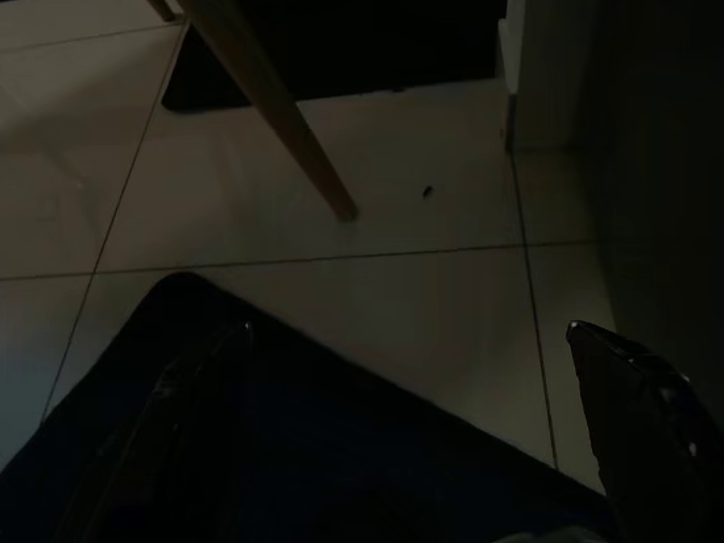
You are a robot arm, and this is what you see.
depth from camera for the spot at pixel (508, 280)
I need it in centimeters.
approx. 68.5 centimeters

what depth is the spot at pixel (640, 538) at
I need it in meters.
approx. 0.081 meters

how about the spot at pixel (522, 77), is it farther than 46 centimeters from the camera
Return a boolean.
true

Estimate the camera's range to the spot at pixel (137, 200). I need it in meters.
approx. 0.877 meters

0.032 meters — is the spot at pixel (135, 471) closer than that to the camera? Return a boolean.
false

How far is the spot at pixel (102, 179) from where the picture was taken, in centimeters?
approx. 91.5 centimeters

